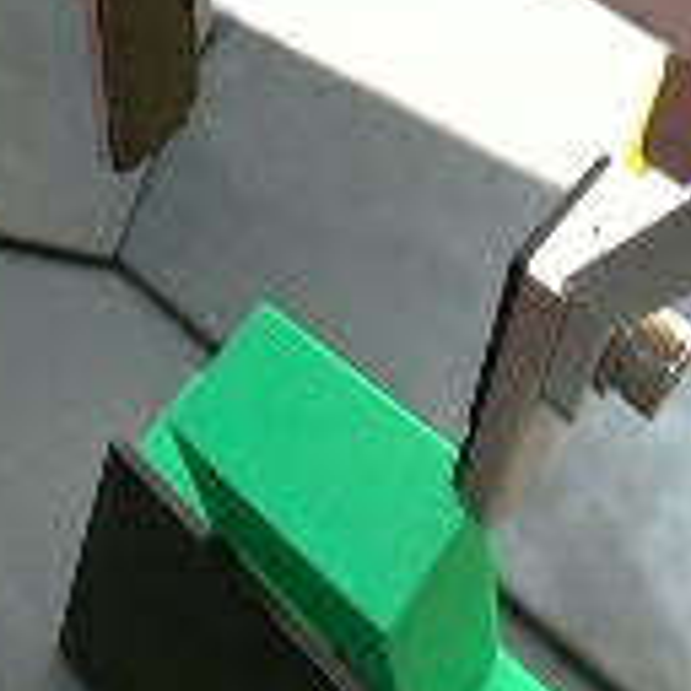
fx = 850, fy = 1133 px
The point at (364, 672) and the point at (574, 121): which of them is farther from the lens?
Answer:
The point at (574, 121).
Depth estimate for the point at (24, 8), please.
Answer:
20.8 in.
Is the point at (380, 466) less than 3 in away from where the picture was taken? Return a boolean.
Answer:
False
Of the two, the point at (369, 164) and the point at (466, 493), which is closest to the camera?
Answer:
The point at (466, 493).
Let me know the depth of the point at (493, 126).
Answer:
25.7 in.
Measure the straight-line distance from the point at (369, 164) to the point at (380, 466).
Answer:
16.5 in.
